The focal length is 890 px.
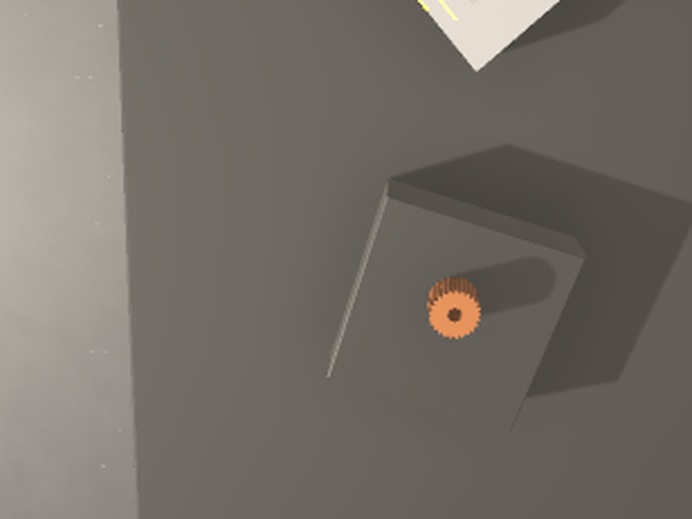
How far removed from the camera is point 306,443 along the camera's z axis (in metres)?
0.477

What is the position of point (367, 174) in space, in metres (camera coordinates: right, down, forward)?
(0.010, -0.040, 0.426)

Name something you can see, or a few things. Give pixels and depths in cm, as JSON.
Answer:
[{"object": "box", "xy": [506, 286], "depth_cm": 40.7}, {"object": "gear", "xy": [454, 306], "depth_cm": 39.1}]

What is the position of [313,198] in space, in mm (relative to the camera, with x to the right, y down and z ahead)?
(-16, -29, 432)

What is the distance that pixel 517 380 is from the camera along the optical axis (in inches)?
16.64

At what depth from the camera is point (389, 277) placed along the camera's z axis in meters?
0.409

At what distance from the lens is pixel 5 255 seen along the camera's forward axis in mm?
1435

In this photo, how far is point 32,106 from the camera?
4.440 feet

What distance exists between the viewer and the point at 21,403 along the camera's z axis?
1524mm

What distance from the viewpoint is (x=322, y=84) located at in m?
0.414

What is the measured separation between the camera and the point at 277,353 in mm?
461
